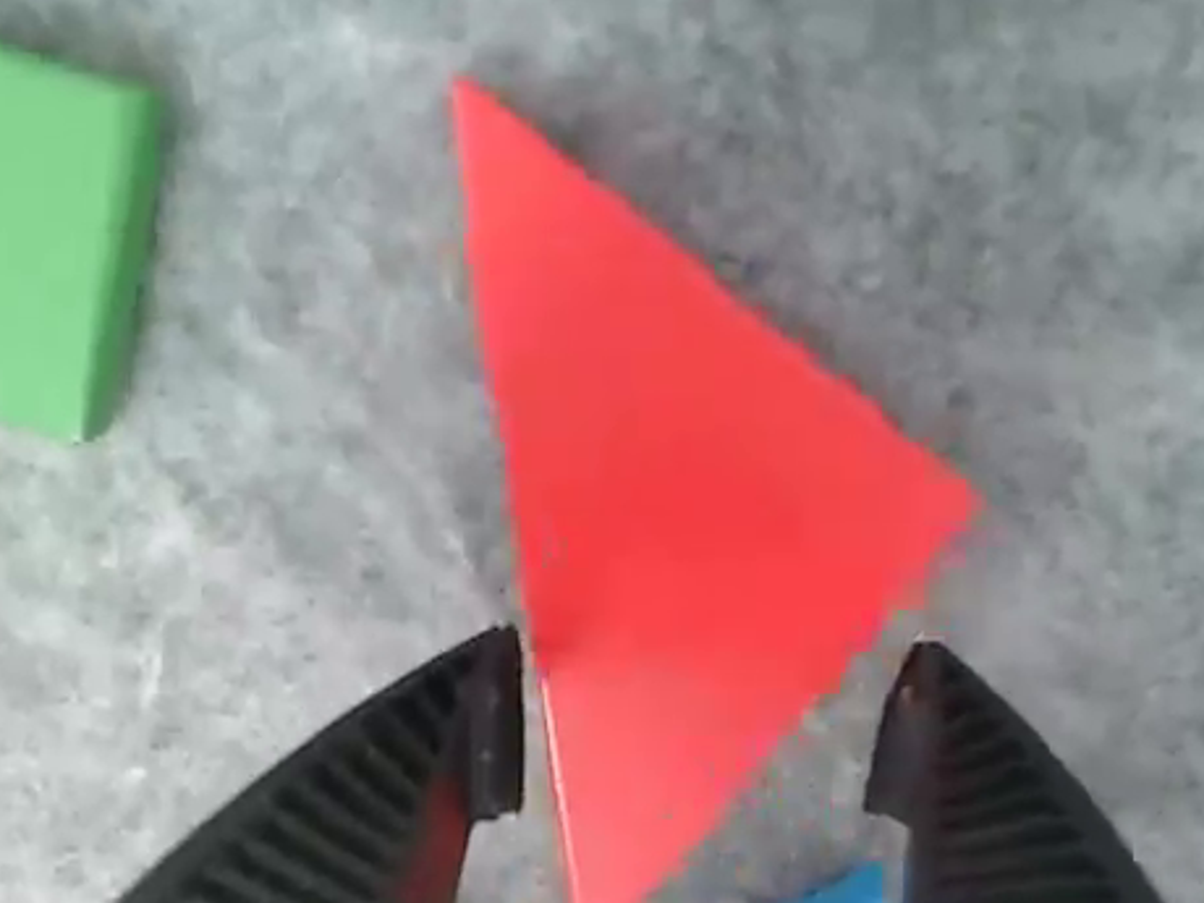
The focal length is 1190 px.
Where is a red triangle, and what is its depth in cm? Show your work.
Location: (726, 522)
Edge pixels: (515, 518), (923, 453)
Size in the image = √((923 − 515)² + (518 − 453)²) = 413 px
Physical size ≈ 4.3 cm
Depth = focal length × physical size / size in the image = 1190 × 4.3 / 413 = 12.4 cm
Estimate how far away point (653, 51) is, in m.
0.120
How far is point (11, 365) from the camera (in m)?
0.121
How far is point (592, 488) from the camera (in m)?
0.125
